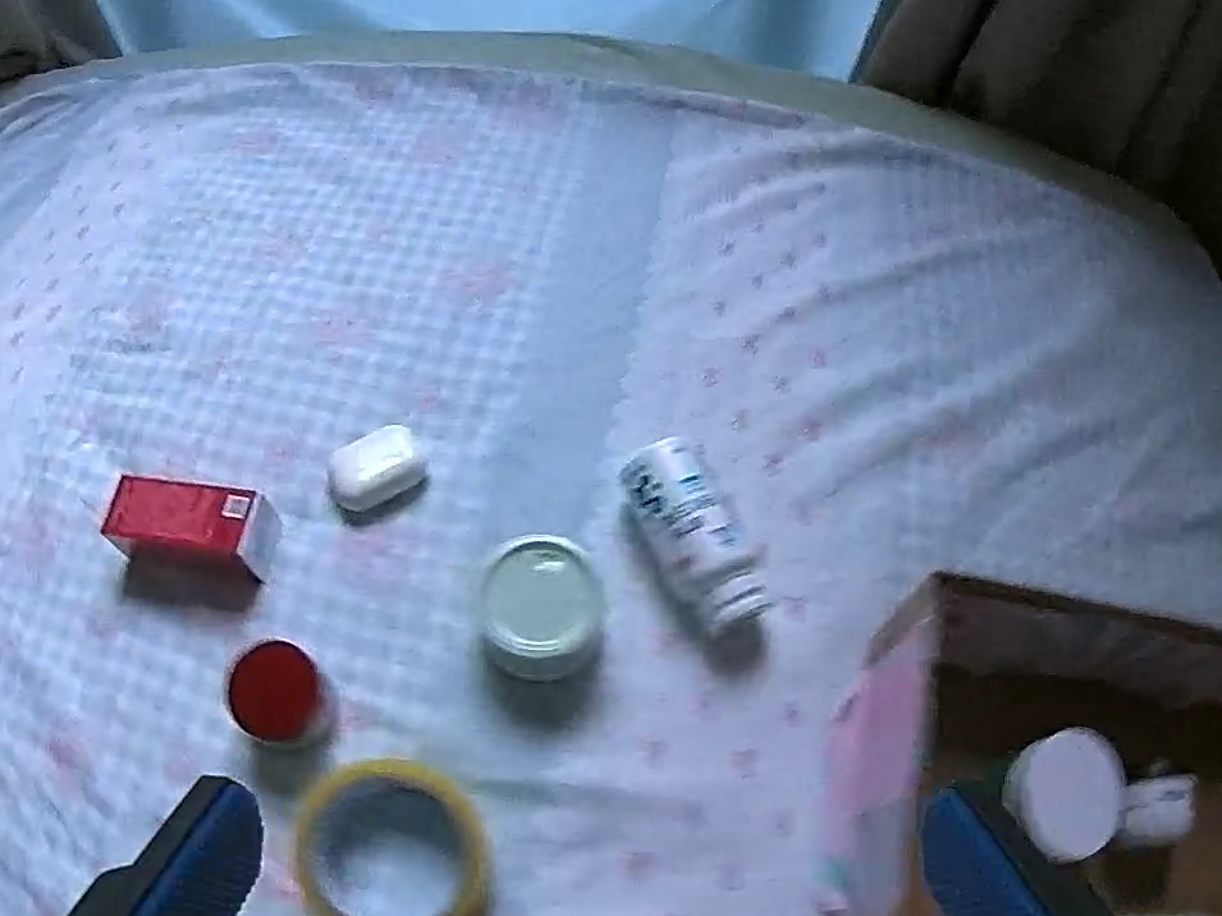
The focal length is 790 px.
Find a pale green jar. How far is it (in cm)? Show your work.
Location: (543, 607)
Opposite edges: (541, 535), (541, 682)
Size in the image = 682 - 535 = 147 px
Physical size ≈ 7.5 cm
Depth = focal length × physical size / size in the image = 790 × 7.5 / 147 = 40.3 cm
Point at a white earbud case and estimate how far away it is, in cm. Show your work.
Location: (376, 466)
Opposite edges: (329, 493), (419, 448)
Size in the image = √((419 - 329)² + (493 - 448)²) = 101 px
Physical size ≈ 6.0 cm
Depth = focal length × physical size / size in the image = 790 × 6.0 / 101 = 46.9 cm
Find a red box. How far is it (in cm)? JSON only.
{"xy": [188, 520], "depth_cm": 40.7}
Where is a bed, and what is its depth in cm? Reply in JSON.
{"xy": [713, 306], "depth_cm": 51.0}
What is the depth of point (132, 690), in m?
0.402
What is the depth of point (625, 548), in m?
0.444
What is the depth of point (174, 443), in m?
0.468
